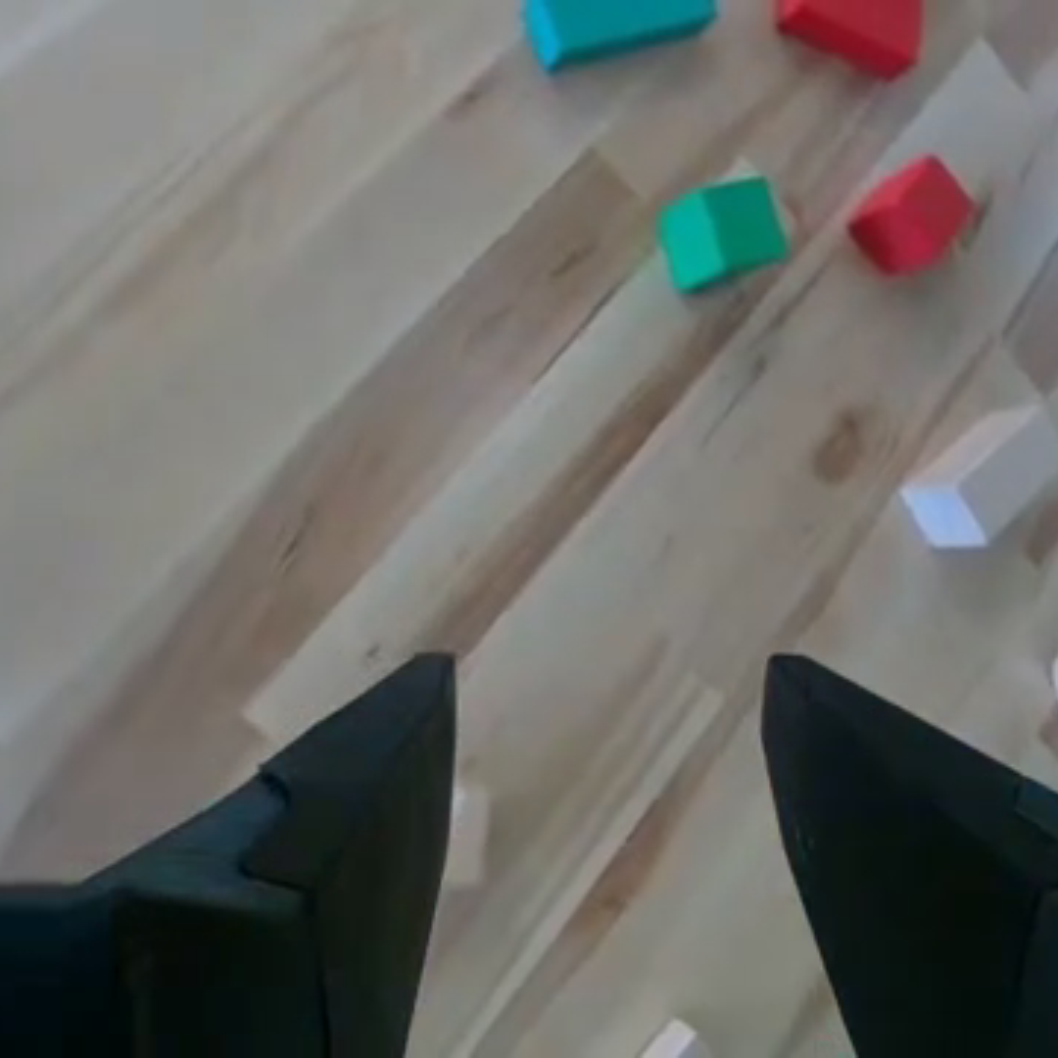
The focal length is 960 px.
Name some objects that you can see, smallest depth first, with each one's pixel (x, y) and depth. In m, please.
- teal block: [715, 233], 0.334 m
- red block: [915, 216], 0.370 m

